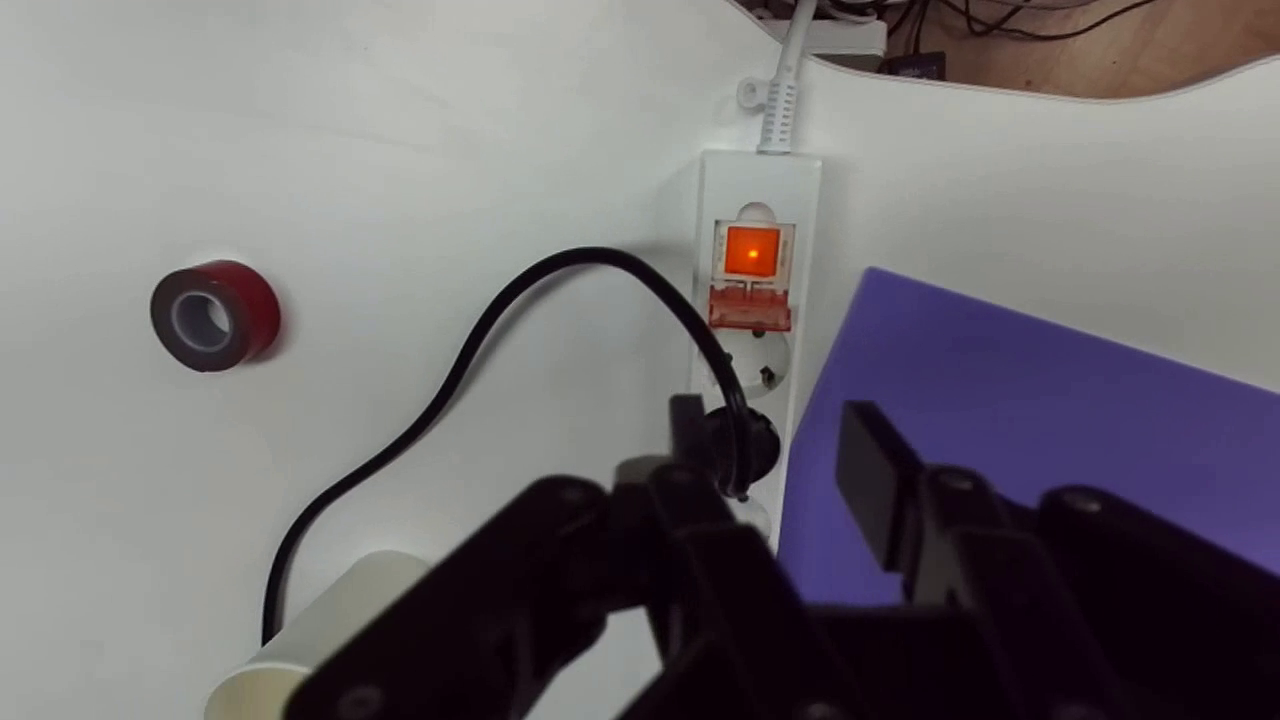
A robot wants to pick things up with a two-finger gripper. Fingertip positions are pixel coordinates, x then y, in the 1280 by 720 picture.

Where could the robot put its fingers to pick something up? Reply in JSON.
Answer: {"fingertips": [[187, 243], [263, 375]]}

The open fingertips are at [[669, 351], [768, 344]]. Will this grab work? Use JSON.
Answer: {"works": true}

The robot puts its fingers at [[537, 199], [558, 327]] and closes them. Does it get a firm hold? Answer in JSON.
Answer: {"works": true}

